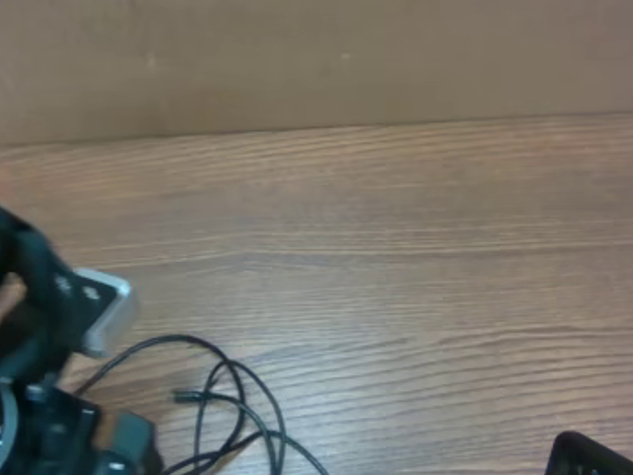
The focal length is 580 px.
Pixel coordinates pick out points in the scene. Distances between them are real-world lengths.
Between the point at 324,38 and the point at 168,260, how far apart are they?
269mm

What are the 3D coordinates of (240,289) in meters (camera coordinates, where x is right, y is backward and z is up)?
(-0.077, -0.578, -0.052)

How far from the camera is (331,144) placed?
2.179 ft

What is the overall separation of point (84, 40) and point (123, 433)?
1.260 ft

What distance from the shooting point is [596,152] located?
684 millimetres

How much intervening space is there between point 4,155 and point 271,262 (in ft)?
1.09

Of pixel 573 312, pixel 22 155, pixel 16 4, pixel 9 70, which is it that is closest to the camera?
pixel 16 4

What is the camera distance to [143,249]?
1.934 feet

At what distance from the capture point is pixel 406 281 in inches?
23.39

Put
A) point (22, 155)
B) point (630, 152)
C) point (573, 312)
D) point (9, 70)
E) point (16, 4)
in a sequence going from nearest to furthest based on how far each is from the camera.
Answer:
point (16, 4)
point (9, 70)
point (573, 312)
point (22, 155)
point (630, 152)

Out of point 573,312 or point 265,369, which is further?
point 573,312

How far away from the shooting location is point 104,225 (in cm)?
59.9

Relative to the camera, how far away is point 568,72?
2.116 ft

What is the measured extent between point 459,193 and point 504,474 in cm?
28.7

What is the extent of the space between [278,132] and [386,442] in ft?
1.16

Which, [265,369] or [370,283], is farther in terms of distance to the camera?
[370,283]

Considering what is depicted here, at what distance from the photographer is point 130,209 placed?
0.61 meters

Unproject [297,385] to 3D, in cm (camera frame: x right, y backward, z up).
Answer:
(-1.8, -53.8, -13.8)

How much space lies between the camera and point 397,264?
60.3 cm

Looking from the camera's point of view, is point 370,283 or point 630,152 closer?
point 370,283

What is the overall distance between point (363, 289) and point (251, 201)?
15.3cm

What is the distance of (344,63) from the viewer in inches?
23.26

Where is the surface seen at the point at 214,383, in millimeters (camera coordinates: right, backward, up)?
(-96, -533, -137)
